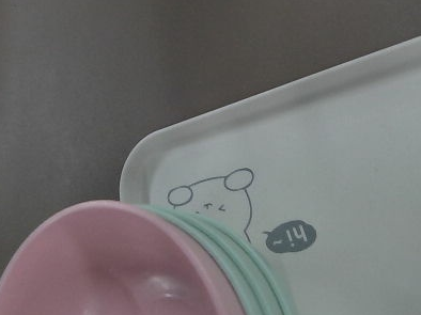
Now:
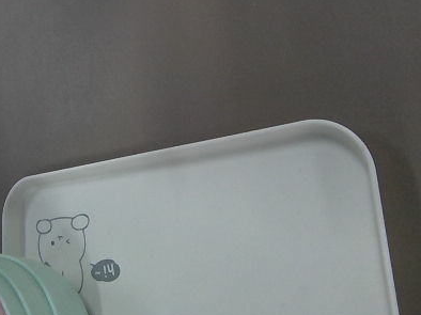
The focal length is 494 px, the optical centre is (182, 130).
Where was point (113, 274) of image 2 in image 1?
[306, 240]
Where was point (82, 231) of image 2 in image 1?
[244, 190]
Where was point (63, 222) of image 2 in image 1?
[211, 185]
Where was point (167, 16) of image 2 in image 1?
out of view
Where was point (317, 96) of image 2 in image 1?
out of view
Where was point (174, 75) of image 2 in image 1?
out of view
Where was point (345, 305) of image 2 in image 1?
out of view
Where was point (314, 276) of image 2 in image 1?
out of view
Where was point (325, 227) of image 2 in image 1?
out of view
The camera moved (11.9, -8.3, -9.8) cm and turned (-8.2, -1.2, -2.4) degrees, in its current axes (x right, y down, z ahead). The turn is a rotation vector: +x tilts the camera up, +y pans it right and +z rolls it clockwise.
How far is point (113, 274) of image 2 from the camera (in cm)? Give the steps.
Same point in image 1: (306, 240)
Lens distortion: small
With the camera's turn undone = (306, 240) rotated by (8.2, 1.2, 2.4) degrees = (311, 173)
Shift in x = 311 - 113 = 198 px
Pixels from centre = 311 - 182 = 129 px
Depth = (focal length · move right - pixels from centre · move ahead) / shift = (494 · 11.9 - 129 · (-9.8)) / 198 = (5878.6 - (-1264.2)) / 198 = 7142.8 / 198 = 36.1 cm
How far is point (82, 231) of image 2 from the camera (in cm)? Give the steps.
Same point in image 1: (244, 190)
Lens distortion: small
With the camera's turn undone = (244, 190) rotated by (8.2, 1.2, 2.4) degrees = (253, 122)
Shift in x = 253 - 82 = 171 px
Pixels from centre = 253 - 182 = 71 px
Depth = (focal length · move right - pixels from centre · move ahead) / shift = (494 · 11.9 - 71 · (-9.8)) / 171 = (5878.6 - (-695.8)) / 171 = 6574.4 / 171 = 38.4 cm
